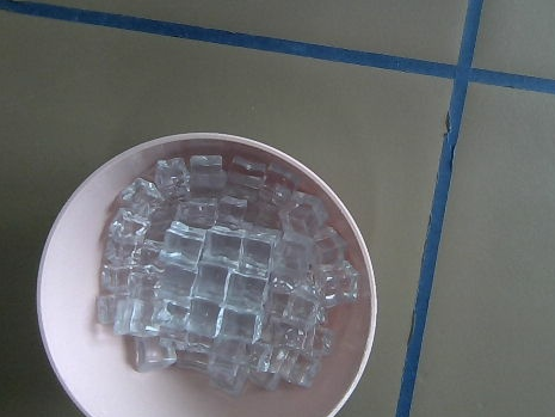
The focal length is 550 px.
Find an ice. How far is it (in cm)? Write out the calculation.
Pixel: (154, 354)
Endpoints: (136, 355), (175, 352)
Span in the image = √((175 - 136)² + (355 - 352)²) = 39 px
Actual span ≈ 2.5 cm
Depth = focal length · actual span / span in the image = 550 · 2.5 / 39 = 35.3 cm
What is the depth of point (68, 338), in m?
0.35
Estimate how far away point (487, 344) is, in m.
0.42
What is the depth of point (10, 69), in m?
0.42
